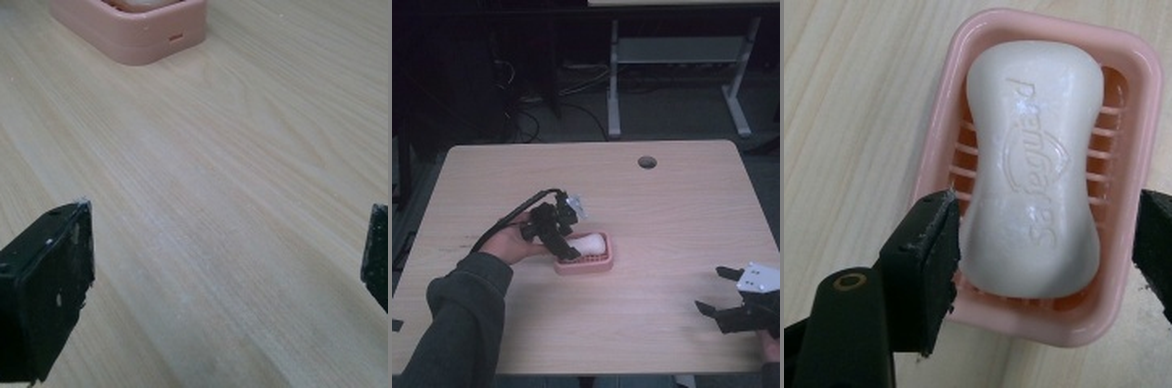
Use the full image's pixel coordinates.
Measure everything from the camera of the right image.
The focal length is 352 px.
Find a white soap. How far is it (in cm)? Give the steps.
Pixel: (1035, 170)
Edges: (1029, 298), (1034, 41)
Span in the image = √((1034 − 1029)² + (298 − 41)²) = 257 px
Real span ≈ 9.0 cm
Distance = focal length × real span ÷ span in the image = 352 × 9.0 ÷ 257 = 12.3 cm
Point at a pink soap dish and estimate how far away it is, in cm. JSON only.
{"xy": [1146, 104], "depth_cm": 13.3}
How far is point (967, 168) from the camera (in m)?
0.150
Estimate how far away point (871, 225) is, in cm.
16.4
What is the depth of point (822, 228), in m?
0.165
